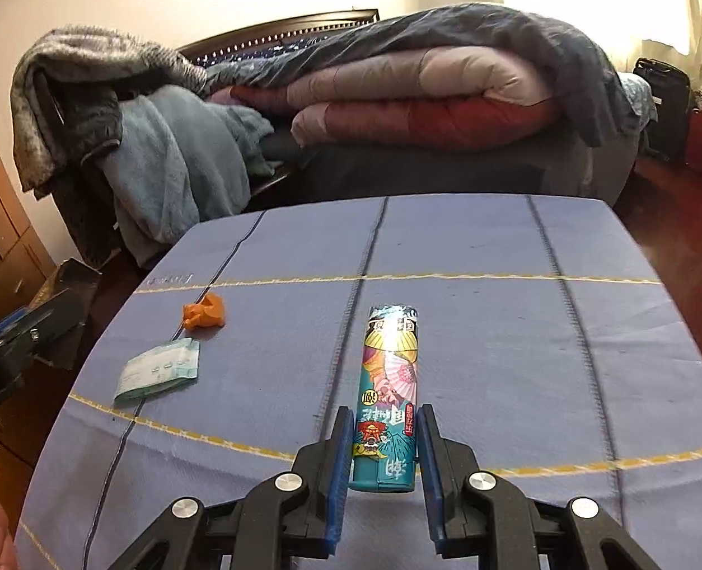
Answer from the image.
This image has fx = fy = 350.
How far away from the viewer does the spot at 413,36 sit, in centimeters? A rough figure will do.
About 44 cm
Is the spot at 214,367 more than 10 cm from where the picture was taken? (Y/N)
Y
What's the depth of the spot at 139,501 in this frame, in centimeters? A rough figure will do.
About 17 cm
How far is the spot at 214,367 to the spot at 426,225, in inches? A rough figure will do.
About 9 in
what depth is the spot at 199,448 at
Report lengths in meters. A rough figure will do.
About 0.19 m
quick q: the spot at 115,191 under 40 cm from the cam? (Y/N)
N
